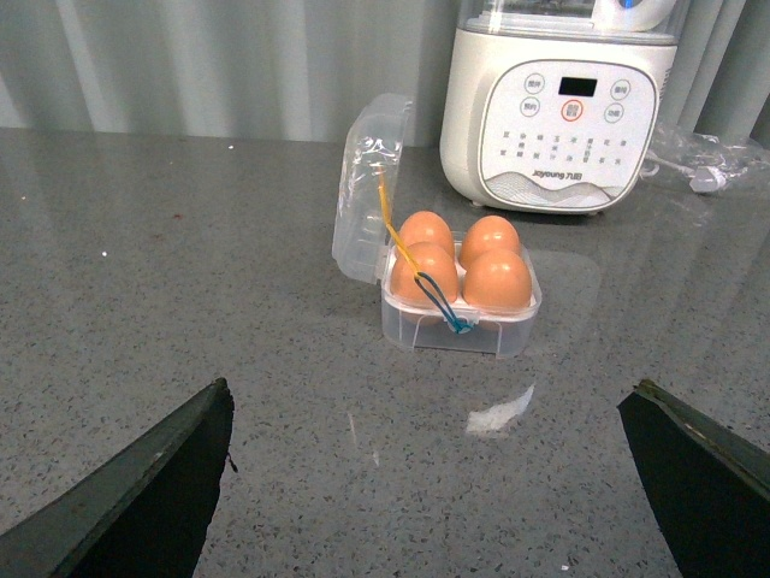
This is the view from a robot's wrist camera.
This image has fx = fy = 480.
The side-to-side move that centers the gripper on the box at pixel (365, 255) is 2.0 centimeters left.
The forward distance from the fingertips along the approach axis to the box is 18.3 centimeters.
